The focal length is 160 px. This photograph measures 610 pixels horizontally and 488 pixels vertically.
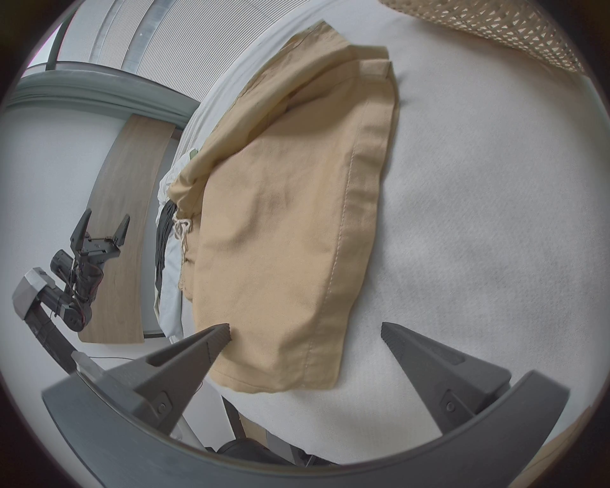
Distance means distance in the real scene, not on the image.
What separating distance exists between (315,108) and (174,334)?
0.527m

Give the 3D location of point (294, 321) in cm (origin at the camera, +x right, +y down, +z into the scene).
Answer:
(-0.5, 4.2, 8.4)

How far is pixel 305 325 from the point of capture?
8.2cm

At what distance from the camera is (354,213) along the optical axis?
0.276 feet

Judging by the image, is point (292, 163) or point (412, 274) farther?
point (292, 163)

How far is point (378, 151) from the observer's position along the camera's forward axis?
0.087 m

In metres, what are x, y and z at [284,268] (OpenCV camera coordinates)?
(-0.012, 0.014, 0.099)

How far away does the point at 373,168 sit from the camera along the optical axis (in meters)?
0.088

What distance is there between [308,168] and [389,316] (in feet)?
0.348

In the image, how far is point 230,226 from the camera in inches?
4.64

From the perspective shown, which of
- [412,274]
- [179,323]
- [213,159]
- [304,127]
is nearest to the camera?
[412,274]

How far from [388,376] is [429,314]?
0.045 metres

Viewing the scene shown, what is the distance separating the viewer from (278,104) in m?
0.108

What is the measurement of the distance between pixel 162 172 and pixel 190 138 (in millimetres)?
544

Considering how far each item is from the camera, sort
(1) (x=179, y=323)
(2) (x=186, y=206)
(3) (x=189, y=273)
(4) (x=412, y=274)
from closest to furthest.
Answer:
(4) (x=412, y=274) < (2) (x=186, y=206) < (3) (x=189, y=273) < (1) (x=179, y=323)

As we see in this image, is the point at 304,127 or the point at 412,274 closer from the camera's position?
the point at 412,274

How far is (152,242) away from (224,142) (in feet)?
3.281

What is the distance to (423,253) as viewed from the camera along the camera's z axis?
0.075 meters

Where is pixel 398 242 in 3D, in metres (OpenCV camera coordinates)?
(0.053, -0.001, 0.083)

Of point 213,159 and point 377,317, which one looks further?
point 213,159

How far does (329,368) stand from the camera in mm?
88

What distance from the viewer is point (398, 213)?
84 millimetres

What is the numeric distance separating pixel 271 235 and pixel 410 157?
0.100m
